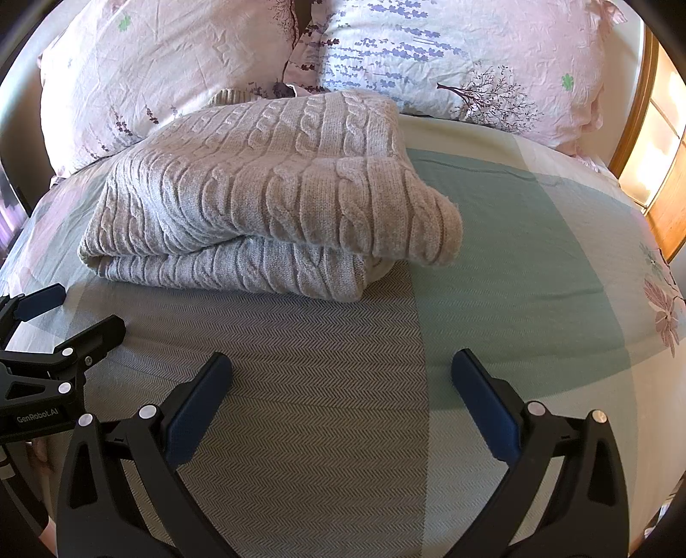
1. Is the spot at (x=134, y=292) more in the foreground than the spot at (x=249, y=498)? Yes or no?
No.
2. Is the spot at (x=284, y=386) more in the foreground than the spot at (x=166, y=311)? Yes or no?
Yes.
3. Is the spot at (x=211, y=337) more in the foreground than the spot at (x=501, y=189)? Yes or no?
Yes.
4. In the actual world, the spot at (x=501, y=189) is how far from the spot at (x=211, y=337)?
34.9 centimetres.
